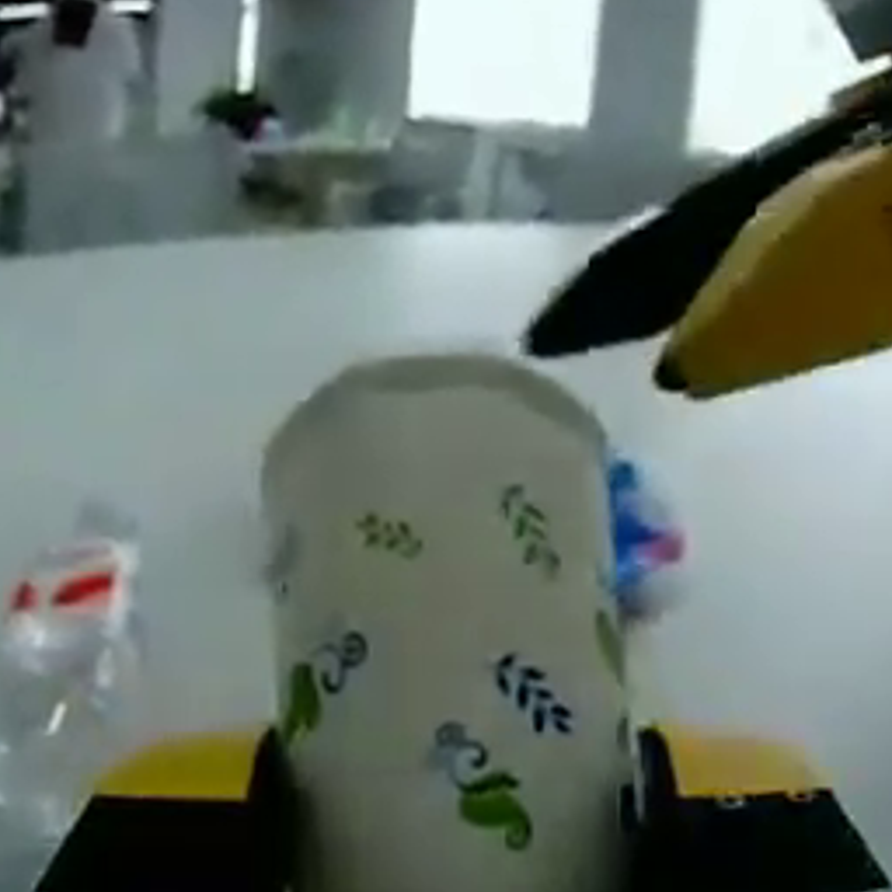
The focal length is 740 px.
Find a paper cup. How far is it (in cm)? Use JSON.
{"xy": [447, 632], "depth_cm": 9.0}
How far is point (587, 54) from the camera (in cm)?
322.3
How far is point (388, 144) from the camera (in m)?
3.334
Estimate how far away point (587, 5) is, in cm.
313.6
